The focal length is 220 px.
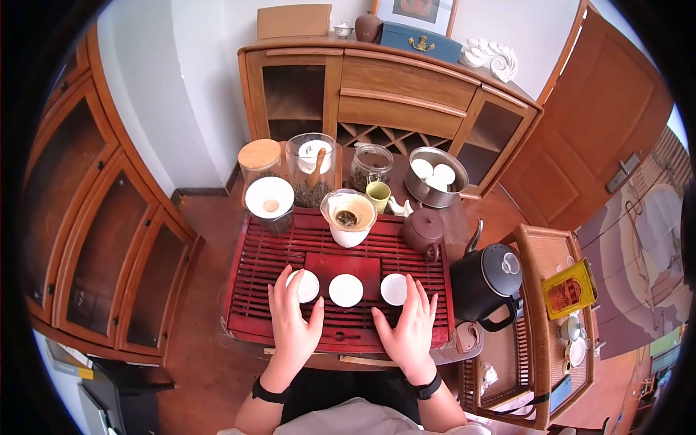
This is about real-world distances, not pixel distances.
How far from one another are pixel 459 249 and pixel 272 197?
446 millimetres

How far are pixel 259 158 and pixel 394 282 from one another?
37.2 centimetres

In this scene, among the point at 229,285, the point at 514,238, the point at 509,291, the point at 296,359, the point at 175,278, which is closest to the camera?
the point at 296,359

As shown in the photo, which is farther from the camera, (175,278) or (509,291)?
(175,278)

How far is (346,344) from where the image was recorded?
34.0 cm

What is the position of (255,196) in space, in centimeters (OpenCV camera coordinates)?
(-17.8, -6.7, 35.5)

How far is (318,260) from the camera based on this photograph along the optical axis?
407 millimetres

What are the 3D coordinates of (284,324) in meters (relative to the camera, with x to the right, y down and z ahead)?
(-0.106, 0.129, 0.290)

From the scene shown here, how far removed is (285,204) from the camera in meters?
0.37

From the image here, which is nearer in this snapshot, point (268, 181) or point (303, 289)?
point (303, 289)

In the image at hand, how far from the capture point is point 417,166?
0.55 metres

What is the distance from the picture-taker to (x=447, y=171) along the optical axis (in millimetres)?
580

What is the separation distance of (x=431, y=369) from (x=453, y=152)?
103.4 centimetres

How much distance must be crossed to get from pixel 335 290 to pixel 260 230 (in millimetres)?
209

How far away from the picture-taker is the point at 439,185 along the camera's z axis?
52.5 cm

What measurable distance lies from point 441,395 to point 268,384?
283mm

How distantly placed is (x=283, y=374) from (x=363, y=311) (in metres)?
0.18

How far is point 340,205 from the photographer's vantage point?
373mm

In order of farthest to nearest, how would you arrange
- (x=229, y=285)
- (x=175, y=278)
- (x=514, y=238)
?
(x=175, y=278)
(x=514, y=238)
(x=229, y=285)

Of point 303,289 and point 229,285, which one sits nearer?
point 303,289

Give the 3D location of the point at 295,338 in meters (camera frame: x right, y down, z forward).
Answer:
(-0.090, 0.149, 0.286)

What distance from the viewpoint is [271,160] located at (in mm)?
431

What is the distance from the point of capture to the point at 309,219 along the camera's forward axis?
0.46 m
